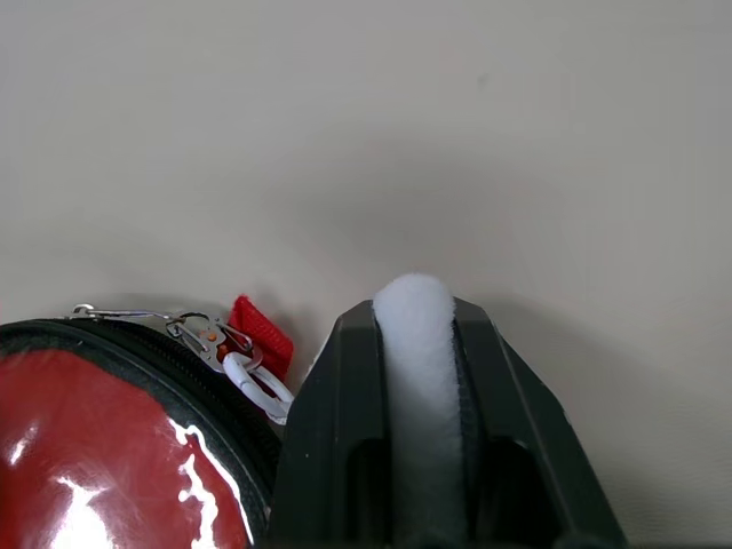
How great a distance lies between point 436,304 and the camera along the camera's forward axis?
0.253ft

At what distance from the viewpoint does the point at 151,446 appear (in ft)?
0.323

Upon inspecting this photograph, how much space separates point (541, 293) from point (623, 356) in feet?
0.069

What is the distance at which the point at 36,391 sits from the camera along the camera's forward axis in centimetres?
11.0

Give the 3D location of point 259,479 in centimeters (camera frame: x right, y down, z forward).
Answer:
(-2.0, 4.1, 9.1)

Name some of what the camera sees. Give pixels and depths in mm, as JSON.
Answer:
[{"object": "fluffy white charm", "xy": [415, 331], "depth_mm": 74}]

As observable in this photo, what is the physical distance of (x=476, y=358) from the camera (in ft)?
0.221

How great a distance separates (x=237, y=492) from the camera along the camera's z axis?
91mm

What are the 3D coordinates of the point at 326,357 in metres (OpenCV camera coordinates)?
(-0.005, 0.013, 0.072)

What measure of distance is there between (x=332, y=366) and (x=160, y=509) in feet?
0.199

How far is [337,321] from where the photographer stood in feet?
0.261

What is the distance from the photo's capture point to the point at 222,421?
0.313 feet

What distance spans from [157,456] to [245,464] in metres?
0.021

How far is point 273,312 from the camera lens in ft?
0.383

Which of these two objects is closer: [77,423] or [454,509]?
[454,509]

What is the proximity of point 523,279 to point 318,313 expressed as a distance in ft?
0.162

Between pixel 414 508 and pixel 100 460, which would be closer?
pixel 414 508
